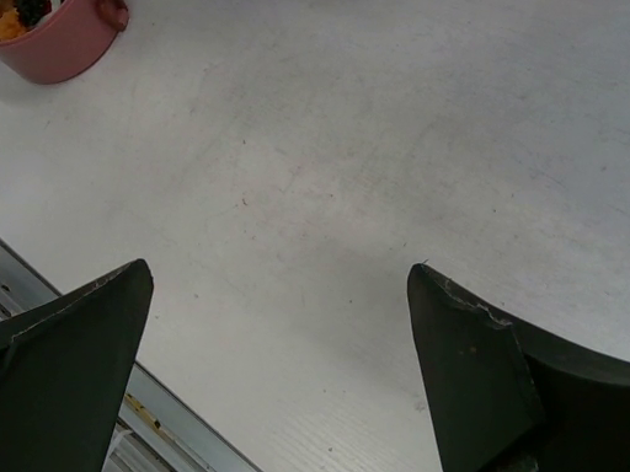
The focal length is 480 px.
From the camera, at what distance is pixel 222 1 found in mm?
477

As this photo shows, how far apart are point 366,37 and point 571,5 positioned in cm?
16.8

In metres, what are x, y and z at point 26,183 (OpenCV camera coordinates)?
(-0.288, -0.052, 0.466)

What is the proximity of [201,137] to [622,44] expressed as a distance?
352 mm

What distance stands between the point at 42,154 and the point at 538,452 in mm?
518

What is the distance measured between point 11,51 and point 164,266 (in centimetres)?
26.6

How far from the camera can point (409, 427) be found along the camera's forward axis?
12.90 inches

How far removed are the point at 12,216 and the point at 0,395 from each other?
0.458m

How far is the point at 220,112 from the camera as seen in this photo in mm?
437

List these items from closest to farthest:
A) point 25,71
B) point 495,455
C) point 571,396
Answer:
point 571,396 → point 495,455 → point 25,71

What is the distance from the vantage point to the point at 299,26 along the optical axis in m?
0.446

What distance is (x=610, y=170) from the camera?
0.347m

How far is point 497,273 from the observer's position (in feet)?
1.129

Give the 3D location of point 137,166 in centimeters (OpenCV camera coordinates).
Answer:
(-16.6, -6.5, 44.1)

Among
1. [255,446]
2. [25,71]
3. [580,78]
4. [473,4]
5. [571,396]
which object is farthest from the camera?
[25,71]

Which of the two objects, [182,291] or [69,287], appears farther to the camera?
[69,287]

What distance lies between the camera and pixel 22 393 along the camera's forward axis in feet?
0.264

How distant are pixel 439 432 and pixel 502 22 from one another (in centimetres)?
38.2

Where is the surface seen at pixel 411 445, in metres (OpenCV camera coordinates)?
(0.064, 0.139, 0.324)

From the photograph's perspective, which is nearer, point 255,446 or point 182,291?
point 255,446

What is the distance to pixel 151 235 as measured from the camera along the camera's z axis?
416mm

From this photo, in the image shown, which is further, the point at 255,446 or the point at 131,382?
the point at 131,382

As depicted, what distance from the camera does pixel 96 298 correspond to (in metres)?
0.110
